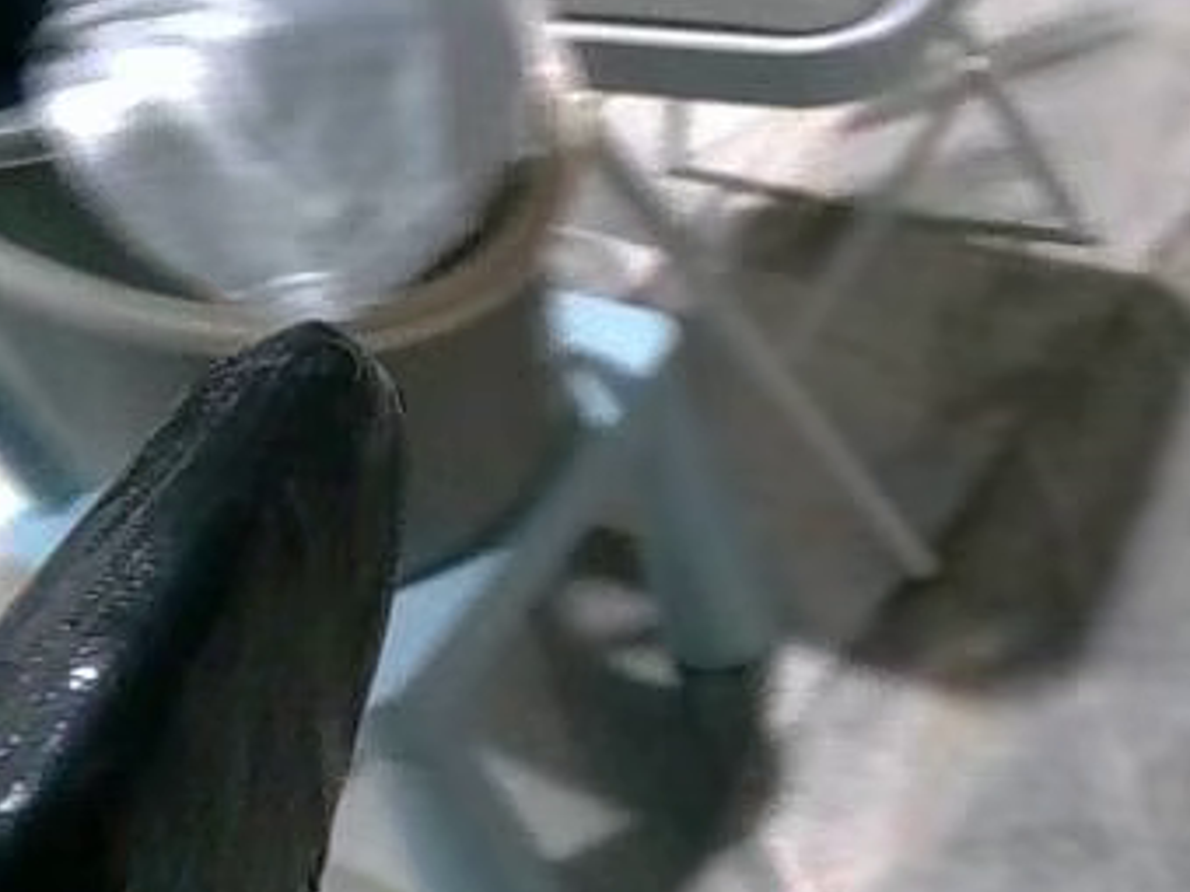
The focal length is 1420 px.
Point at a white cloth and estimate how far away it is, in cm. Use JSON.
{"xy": [278, 110], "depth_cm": 47.0}
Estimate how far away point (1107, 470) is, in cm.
108.8
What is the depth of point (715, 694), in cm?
99.3
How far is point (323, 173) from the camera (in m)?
0.479
